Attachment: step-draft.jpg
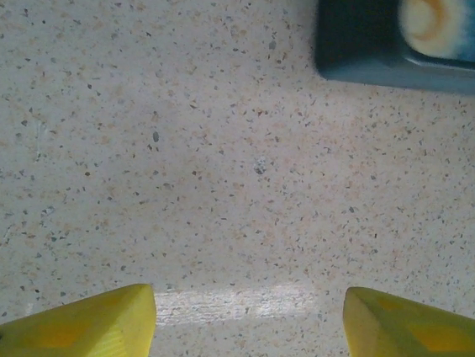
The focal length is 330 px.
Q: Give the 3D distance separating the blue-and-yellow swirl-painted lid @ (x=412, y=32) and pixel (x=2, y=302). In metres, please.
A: 0.237 meters
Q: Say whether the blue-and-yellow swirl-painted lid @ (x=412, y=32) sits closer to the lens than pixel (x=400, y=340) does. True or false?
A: false
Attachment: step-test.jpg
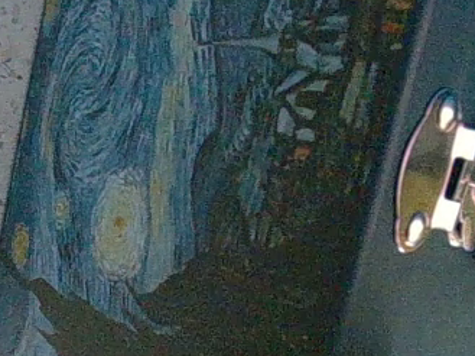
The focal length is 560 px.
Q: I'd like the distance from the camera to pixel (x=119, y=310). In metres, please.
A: 0.115 meters
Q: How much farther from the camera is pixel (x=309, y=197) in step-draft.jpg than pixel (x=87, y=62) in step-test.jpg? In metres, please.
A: 0.075 meters
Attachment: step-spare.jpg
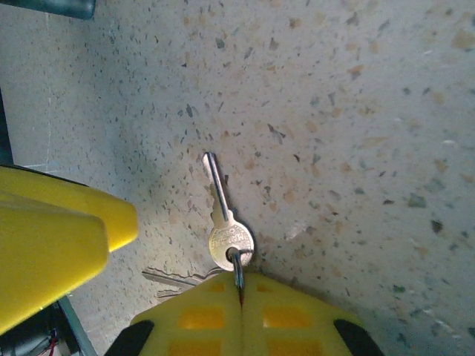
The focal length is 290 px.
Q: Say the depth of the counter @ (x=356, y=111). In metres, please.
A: 0.062 meters
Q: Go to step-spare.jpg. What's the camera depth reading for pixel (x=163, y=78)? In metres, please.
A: 0.114 meters
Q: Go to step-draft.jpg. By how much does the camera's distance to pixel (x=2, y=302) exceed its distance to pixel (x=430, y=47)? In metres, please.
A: 0.047 meters
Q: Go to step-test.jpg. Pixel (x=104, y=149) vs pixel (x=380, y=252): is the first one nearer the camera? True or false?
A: false
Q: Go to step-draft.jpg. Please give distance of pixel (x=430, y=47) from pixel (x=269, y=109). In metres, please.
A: 0.089 meters
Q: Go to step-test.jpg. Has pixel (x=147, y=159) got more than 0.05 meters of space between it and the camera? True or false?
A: true
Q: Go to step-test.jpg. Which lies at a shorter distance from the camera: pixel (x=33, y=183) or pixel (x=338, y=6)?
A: pixel (x=338, y=6)
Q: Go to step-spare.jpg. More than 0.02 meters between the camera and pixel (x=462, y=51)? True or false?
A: true
